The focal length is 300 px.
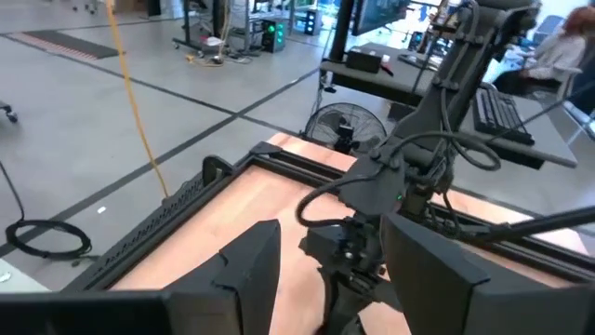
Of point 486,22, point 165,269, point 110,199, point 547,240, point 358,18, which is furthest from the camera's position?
point 110,199

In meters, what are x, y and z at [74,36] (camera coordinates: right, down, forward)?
(-3.058, -1.817, 4.045)

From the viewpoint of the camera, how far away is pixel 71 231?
1283 mm

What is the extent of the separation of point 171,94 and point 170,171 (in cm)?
134.0

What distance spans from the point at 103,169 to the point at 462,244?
207.5 cm

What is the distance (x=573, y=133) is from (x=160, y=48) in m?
5.550

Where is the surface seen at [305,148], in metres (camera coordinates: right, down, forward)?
(0.014, -0.058, 0.785)

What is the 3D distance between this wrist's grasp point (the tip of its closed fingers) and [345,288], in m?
0.273

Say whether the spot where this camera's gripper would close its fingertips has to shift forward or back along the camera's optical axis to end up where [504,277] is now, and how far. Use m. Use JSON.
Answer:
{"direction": "back", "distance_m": 0.050}

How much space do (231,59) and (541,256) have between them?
4.323 meters

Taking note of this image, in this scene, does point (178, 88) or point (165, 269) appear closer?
point (165, 269)

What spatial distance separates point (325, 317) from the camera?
1.214ft

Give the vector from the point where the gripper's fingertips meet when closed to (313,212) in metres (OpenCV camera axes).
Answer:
(0.017, 0.063, 0.481)

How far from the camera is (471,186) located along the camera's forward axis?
2403 mm

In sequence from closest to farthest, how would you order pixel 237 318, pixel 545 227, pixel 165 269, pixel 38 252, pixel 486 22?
pixel 237 318
pixel 486 22
pixel 165 269
pixel 545 227
pixel 38 252

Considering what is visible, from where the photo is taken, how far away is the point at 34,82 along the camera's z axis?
9.127ft

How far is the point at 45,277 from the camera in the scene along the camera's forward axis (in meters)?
1.267

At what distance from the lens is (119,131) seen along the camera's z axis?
2319 mm

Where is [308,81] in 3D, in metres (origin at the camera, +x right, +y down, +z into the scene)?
(0.108, -1.161, 3.924)

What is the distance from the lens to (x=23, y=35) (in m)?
3.751

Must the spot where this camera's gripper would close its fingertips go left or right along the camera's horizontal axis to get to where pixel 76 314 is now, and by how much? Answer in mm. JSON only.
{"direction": "left", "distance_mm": 37}

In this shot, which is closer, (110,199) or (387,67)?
(387,67)

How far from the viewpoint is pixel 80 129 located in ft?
7.423

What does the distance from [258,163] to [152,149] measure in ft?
5.889

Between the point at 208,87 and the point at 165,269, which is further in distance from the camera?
the point at 208,87

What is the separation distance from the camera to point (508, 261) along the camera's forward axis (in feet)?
1.816

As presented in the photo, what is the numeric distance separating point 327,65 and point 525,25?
66.5 centimetres
